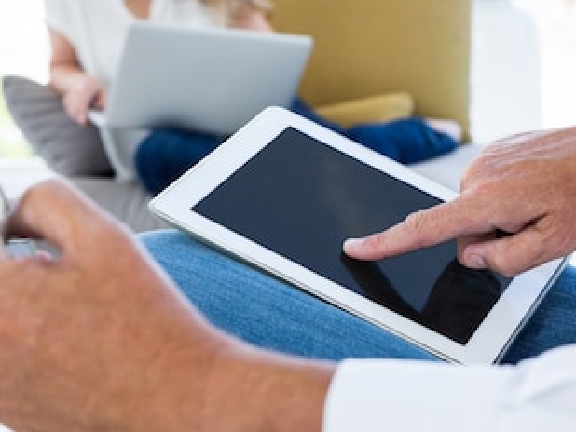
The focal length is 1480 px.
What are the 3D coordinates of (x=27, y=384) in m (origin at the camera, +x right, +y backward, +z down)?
(-0.11, -0.61, 0.07)

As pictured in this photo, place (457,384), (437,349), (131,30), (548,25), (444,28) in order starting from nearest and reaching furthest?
(457,384) < (437,349) < (131,30) < (444,28) < (548,25)

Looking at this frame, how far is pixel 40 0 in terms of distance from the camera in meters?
5.22

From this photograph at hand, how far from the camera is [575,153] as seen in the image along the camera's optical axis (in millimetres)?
1013

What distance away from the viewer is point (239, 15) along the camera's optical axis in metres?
3.29

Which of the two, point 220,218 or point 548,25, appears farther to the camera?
point 548,25

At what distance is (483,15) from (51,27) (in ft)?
5.66

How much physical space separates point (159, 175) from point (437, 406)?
2.09m

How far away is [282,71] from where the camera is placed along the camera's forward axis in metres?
2.69

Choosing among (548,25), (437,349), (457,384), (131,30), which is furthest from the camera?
(548,25)

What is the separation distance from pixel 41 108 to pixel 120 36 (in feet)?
1.21

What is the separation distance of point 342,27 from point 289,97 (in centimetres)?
57

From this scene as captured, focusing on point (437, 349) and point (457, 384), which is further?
point (437, 349)

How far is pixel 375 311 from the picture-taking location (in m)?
0.90

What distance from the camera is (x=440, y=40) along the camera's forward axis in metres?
3.26

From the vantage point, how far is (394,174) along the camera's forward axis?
1.03 m

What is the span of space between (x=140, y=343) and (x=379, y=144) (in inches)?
88.3

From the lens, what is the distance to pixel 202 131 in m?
2.73

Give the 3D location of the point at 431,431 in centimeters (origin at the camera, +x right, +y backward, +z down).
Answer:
(6, -59, 9)

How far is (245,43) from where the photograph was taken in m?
2.59

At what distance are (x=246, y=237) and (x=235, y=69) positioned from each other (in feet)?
5.59

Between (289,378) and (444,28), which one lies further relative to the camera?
(444,28)

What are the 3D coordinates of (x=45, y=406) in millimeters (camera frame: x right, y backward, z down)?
(-99, -613, 78)
